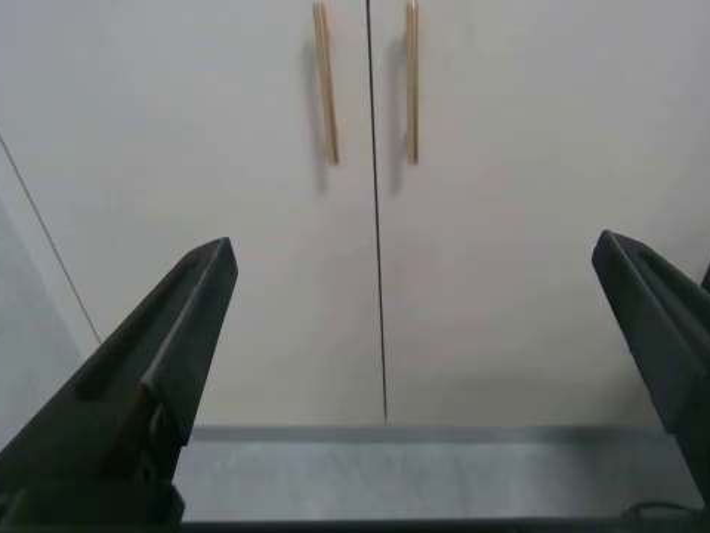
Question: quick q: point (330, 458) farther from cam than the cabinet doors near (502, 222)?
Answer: yep

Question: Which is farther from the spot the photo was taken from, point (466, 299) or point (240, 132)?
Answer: point (466, 299)

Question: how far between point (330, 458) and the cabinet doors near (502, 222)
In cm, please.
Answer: 53.3 centimeters

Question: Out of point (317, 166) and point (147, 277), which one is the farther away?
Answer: point (147, 277)

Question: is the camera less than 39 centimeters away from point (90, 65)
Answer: nope

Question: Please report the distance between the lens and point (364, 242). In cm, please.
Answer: 58.9 centimeters

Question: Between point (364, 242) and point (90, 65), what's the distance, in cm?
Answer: 33.8 centimeters

